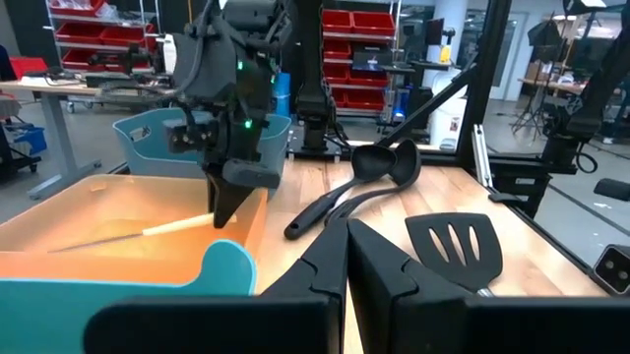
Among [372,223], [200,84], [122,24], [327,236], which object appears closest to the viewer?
[327,236]

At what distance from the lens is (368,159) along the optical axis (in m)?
0.689

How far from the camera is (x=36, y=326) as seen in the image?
255 millimetres

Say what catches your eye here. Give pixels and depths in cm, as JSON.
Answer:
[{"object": "slim pale-yellow knife", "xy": [138, 234], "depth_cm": 42.5}]

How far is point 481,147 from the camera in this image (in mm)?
715

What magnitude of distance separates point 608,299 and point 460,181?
2.345ft

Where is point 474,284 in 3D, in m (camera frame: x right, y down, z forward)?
(0.184, 0.121, 0.371)

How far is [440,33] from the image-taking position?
3.496 meters

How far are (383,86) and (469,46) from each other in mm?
1053

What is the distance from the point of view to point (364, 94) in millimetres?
4021

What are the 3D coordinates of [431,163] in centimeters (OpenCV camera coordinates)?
(27.9, -4.3, 78.0)

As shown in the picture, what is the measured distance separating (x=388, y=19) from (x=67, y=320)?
14.017 feet

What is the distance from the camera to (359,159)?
0.681 m

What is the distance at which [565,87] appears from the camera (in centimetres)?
365.8

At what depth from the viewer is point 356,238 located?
0.287ft

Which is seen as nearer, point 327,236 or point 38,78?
point 327,236

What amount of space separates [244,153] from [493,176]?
651mm

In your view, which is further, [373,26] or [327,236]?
[373,26]
